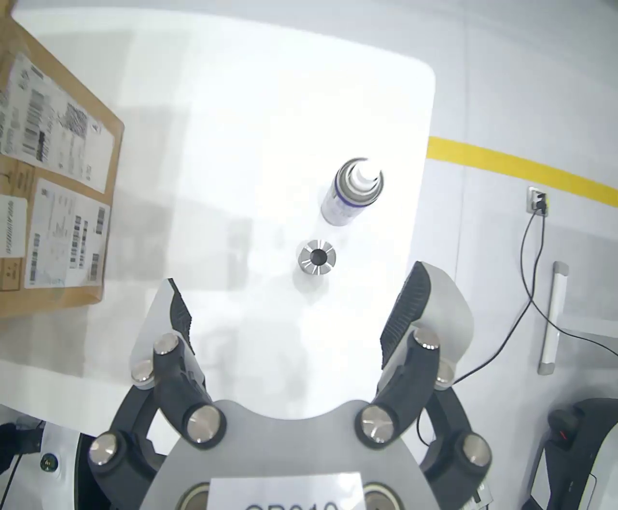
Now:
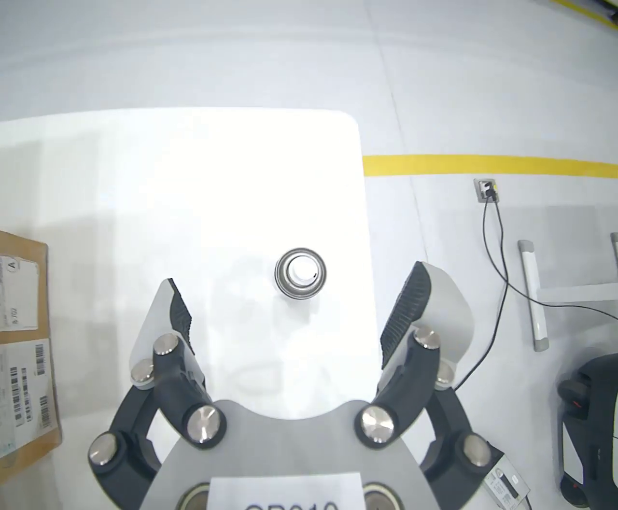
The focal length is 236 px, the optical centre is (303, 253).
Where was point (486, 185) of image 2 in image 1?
[539, 196]
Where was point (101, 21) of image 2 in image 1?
out of view
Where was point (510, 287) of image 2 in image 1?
[532, 304]
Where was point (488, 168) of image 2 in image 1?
[545, 180]
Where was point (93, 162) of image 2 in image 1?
[178, 59]
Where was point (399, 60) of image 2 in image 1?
[482, 45]
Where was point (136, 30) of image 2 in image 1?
out of view
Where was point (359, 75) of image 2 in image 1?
[436, 50]
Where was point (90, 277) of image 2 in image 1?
[157, 162]
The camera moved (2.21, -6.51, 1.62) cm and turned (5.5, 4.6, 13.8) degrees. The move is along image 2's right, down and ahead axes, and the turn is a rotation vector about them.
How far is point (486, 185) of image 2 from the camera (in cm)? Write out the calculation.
Same point in image 1: (539, 196)
Lens distortion: too large to triangulate
Estimated depth ~ 104.9 cm
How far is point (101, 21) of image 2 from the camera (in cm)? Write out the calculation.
Same point in image 1: out of view, so can't triangulate
Estimated depth ~ 99.0 cm
